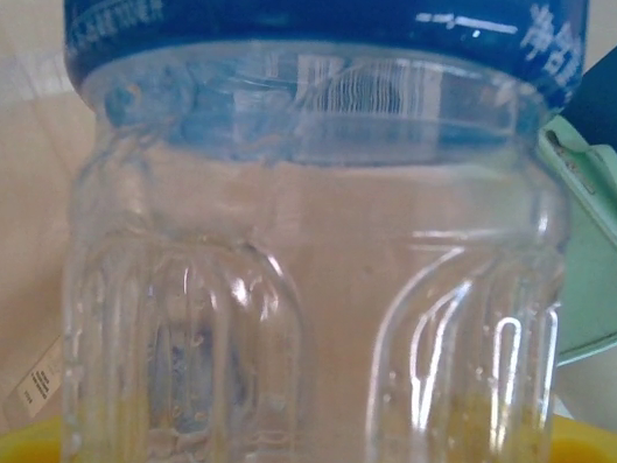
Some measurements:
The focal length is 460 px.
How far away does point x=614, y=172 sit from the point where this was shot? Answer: 443 mm.
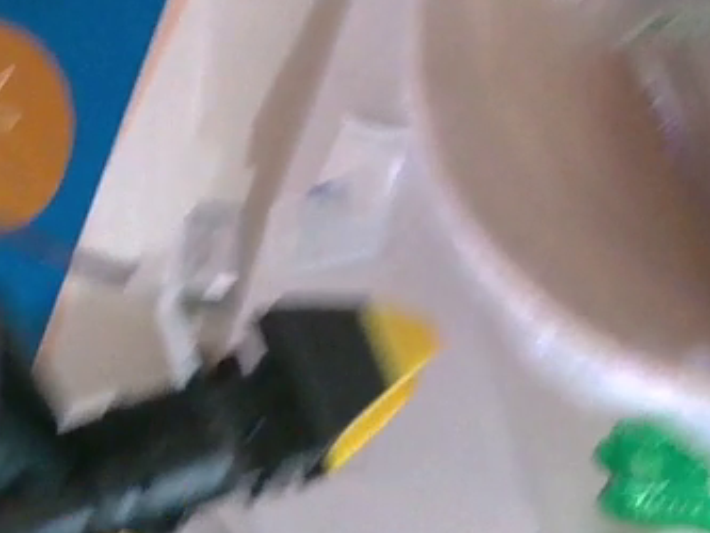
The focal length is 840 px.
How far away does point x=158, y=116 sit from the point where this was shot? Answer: 777 mm.
